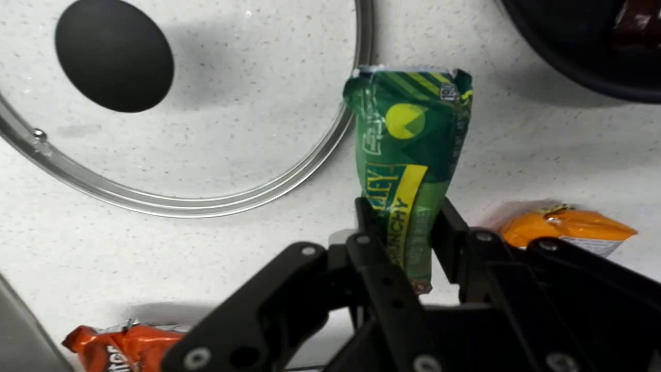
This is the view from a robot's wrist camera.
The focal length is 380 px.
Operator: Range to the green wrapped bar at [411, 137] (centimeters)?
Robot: Depth: 12.9 centimeters.
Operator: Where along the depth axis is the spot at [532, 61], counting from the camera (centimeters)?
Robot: 26.6 centimeters.
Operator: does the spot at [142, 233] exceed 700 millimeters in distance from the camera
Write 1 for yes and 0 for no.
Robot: 0
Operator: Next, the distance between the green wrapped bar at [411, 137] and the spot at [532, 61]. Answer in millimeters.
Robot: ~191 millimeters
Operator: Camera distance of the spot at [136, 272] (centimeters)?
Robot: About 35.9 centimeters from the camera.
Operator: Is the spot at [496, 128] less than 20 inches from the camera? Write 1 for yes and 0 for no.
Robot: 1
